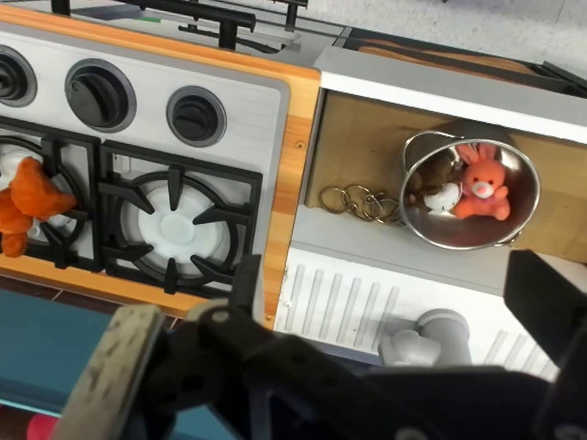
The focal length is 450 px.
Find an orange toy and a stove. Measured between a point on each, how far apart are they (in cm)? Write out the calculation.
Orange toy: pixel (38, 194), depth ≈ 35.6 cm
Stove: pixel (255, 116), depth ≈ 34.6 cm
Gap in the image plane ≈ 18.3 cm
Depth gap = 35.6 - 34.6 = 1.0 cm
Distance = sqrt(gap in the image plane^2 + depth gap^2) = sqrt(18.3^2 + 1.0^2) = 18.3 cm
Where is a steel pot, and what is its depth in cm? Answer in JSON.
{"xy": [524, 189], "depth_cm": 40.6}
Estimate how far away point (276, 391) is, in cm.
8.7
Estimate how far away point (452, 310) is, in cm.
42.5
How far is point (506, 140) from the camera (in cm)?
38.3
